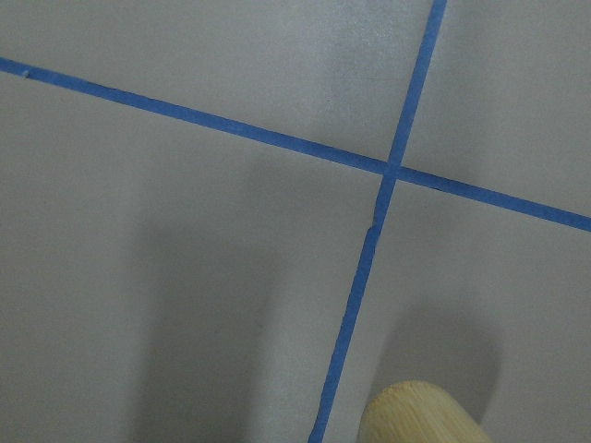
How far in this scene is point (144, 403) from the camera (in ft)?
1.05

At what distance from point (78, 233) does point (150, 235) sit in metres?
0.06

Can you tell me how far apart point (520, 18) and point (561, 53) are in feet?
0.13

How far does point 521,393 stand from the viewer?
0.31m

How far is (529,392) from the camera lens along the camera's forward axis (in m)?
0.31

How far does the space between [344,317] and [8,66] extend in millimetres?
318

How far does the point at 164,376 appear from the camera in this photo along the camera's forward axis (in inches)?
12.58

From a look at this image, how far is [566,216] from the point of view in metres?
0.31

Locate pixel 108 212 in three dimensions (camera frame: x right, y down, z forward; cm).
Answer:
(-14.2, -0.6, 32.1)

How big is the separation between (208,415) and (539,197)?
29.3 centimetres

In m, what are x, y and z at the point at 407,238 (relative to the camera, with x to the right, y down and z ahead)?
(0.082, 0.014, 0.315)

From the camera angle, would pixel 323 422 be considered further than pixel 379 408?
Yes

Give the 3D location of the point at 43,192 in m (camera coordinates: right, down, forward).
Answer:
(-0.191, -0.021, 0.323)

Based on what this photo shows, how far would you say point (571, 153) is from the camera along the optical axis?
1.023 ft

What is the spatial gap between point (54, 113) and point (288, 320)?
0.773 feet

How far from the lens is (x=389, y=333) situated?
1.034ft

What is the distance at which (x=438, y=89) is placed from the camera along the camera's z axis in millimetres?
315

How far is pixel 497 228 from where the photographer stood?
313 mm

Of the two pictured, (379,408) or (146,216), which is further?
(146,216)

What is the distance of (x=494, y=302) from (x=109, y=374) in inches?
11.47
